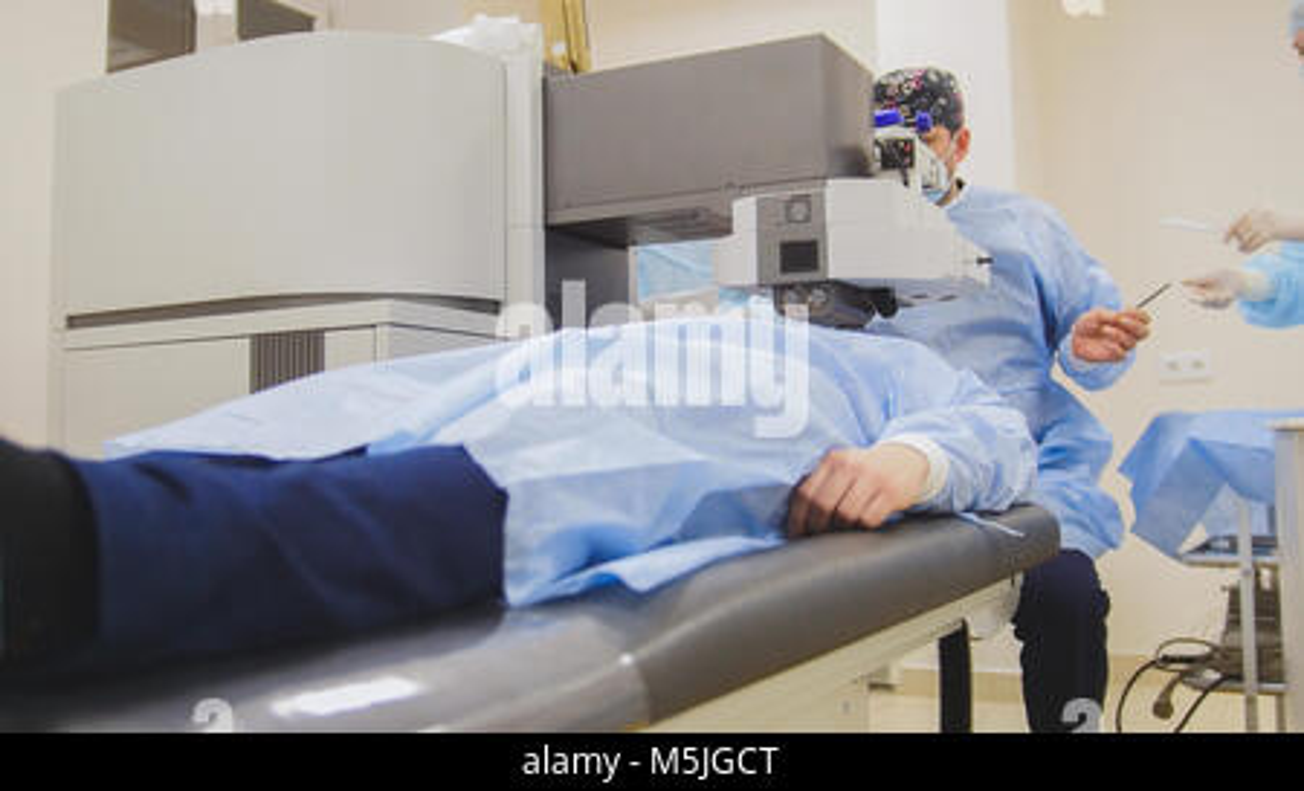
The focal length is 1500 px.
Question: What's the range from the camera to the white machine housing at x=282, y=218 in feet? Format: JSON
Answer: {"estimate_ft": 8.5}

Question: How far is the metal stand at x=1247, y=621 to the white machine housing at x=282, y=218 in feet? Format: JSON
Answer: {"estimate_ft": 6.8}

Question: Camera distance of the surgeon wearing mask at x=1021, y=372 in feet? Format: JSON
Answer: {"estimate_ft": 9.5}

Question: Could you estimate how far the surgical cap at x=922, y=97 is from the camera in feet? Format: JSON
Answer: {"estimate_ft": 9.6}

Question: Which one is closer up, the surgical gown at x=641, y=438 or the metal stand at x=1247, y=621? Format: JSON
Answer: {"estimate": "surgical gown"}

Question: Of the two, the surface at x=230, y=659 and the surface at x=398, y=157, which is closest to the camera? Format: JSON
Answer: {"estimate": "surface at x=230, y=659"}

Question: What's the distance from my viewpoint to the surface at x=659, y=183 in feet? Format: JSON
Answer: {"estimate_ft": 8.4}

Question: What's the distance to the surface at x=297, y=152 from the camera position in feet? Format: JSON
Answer: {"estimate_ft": 8.4}

